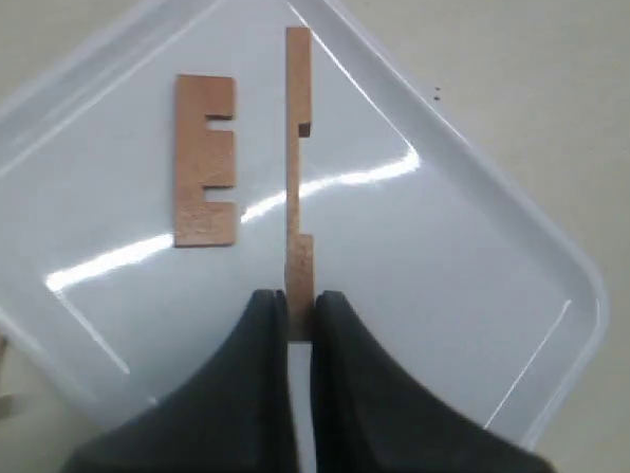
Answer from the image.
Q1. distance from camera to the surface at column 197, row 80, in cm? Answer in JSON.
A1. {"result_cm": 22.5}

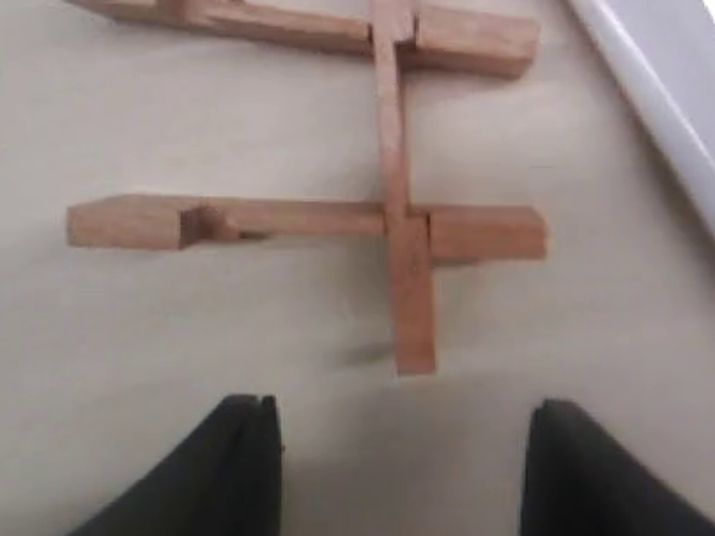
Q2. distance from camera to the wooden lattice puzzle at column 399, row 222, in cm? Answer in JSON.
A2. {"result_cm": 13.5}

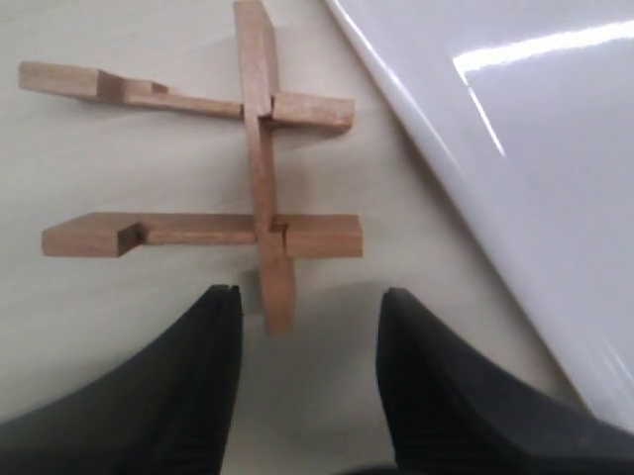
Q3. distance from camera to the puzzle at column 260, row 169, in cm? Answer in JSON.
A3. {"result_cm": 11.1}

